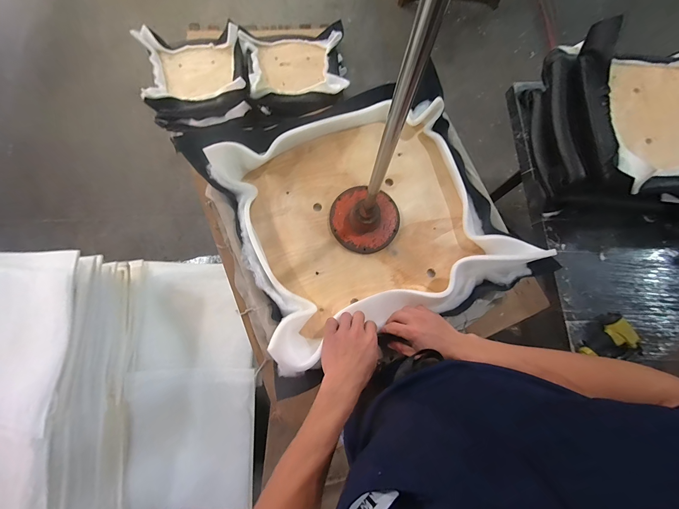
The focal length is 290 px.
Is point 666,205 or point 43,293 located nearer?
point 666,205

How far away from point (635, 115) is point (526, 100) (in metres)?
0.34

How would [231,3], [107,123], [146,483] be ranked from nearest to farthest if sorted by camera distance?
[146,483] < [107,123] < [231,3]

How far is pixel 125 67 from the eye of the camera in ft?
5.86

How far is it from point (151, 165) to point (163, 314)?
3.195 ft

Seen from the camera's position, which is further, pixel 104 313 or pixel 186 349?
pixel 186 349

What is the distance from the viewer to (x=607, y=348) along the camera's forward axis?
863mm

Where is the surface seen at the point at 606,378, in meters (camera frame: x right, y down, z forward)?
(0.322, 0.150, 0.344)

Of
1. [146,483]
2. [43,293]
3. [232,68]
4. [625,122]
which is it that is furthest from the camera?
[232,68]

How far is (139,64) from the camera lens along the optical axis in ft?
5.87

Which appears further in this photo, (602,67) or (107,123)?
(107,123)

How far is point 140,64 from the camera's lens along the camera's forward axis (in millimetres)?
1792

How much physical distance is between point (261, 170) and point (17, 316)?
1198 mm

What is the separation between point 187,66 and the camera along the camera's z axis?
1.49 m

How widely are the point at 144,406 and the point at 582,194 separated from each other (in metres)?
1.85

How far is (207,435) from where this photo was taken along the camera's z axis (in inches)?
51.37

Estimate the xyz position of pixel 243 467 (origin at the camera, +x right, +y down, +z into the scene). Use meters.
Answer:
(-0.445, 0.987, 1.319)

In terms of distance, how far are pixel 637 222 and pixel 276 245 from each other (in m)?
1.24

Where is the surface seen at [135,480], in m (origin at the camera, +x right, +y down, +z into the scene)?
(-0.845, 0.934, 1.180)

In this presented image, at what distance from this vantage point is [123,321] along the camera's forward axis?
47.29 inches

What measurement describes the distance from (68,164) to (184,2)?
1.30 metres

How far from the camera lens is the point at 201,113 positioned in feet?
4.86

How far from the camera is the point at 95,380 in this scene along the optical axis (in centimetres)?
106.2
